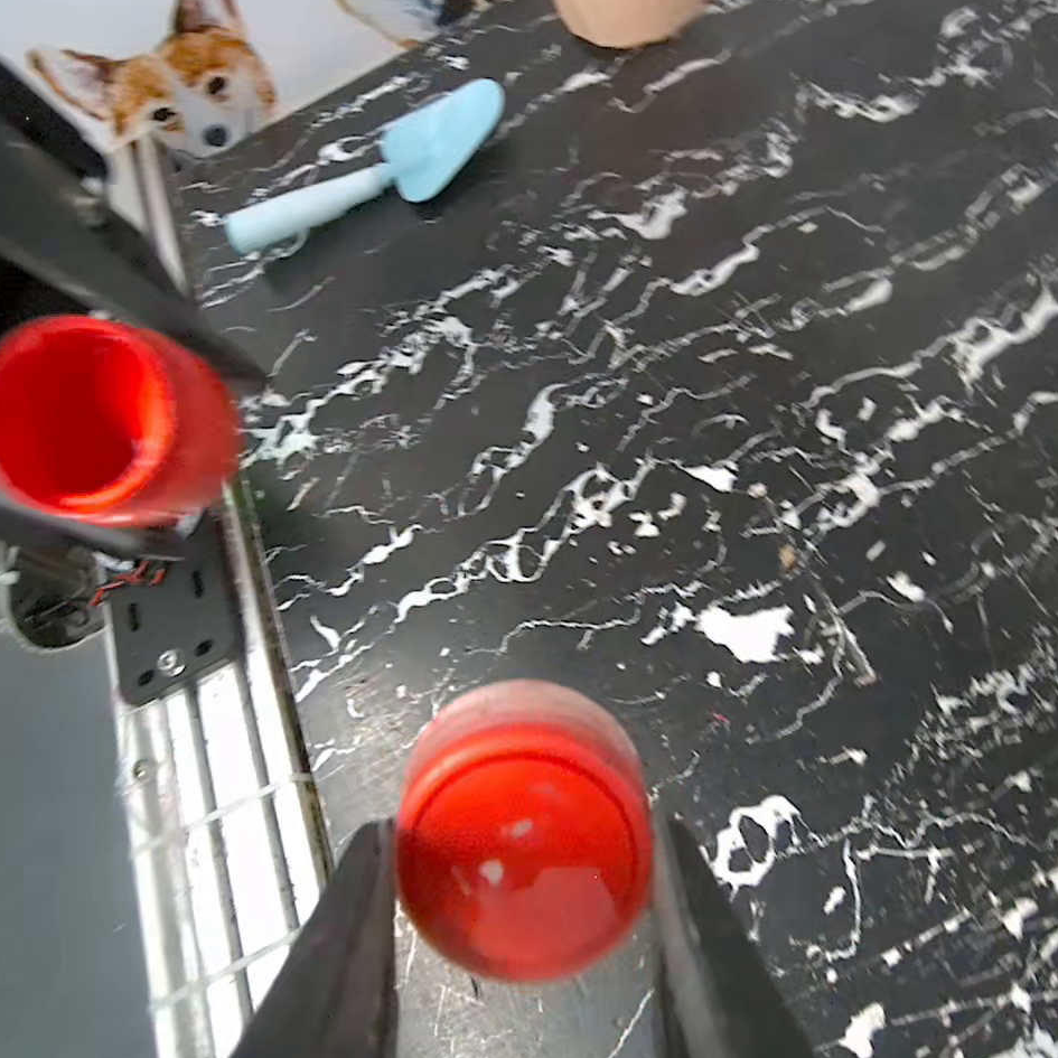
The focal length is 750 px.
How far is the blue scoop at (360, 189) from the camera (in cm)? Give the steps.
Physical size ≈ 19.0 cm
Opposite edges: (247, 254), (502, 109)
Apparent size = √((502 - 247)² + (254 - 109)²) = 293 px
Distance = focal length × physical size / apparent size = 750 × 19.0 / 293 = 48.6 cm
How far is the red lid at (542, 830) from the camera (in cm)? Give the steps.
Physical size ≈ 3.0 cm
Opposite edges: (399, 830), (649, 830)
Apparent size = 649 - 399 = 250 px
Distance = focal length × physical size / apparent size = 750 × 3.0 / 250 = 9.0 cm
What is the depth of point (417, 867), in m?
0.088
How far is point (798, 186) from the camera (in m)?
0.436
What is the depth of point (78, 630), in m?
0.432
